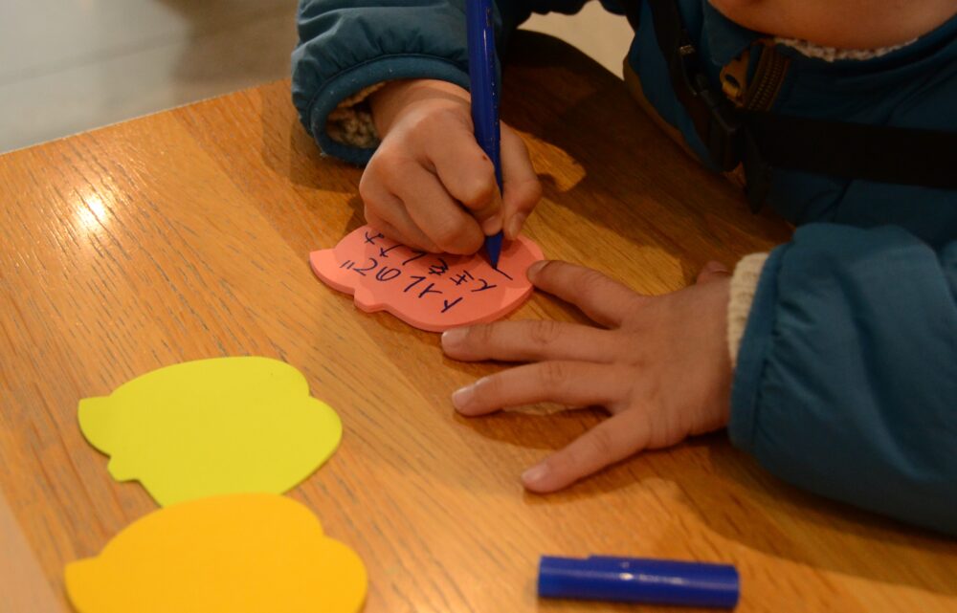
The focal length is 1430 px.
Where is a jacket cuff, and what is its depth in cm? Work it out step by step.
Location: (754, 348)
Edge pixels: (739, 448), (775, 249)
Size in the image = √((775 − 739)² + (448 − 249)²) = 202 px
Physical size ≈ 7.4 cm
Depth = focal length × physical size / size in the image = 1430 × 7.4 / 202 = 52.4 cm
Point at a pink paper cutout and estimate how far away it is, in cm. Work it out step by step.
Location: (426, 279)
Edge pixels: (313, 268), (531, 291)
Size in the image = √((531 − 313)² + (291 − 268)²) = 219 px
Physical size ≈ 9.5 cm
Depth = focal length × physical size / size in the image = 1430 × 9.5 / 219 = 62.0 cm
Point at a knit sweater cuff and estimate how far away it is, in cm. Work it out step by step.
Location: (742, 299)
Edge pixels: (731, 365), (752, 253)
Size in the image = √((752 − 731)² + (365 − 253)²) = 114 px
Physical size ≈ 4.3 cm
Depth = focal length × physical size / size in the image = 1430 × 4.3 / 114 = 53.9 cm
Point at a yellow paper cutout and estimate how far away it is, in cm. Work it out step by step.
Location: (212, 428)
Edge pixels: (82, 430), (341, 425)
Size in the image = √((341 − 82)² + (430 − 425)²) = 259 px
Physical size ≈ 9.8 cm
Depth = focal length × physical size / size in the image = 1430 × 9.8 / 259 = 54.1 cm
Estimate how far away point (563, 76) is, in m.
0.764
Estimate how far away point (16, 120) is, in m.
0.764
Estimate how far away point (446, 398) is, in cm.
56.1
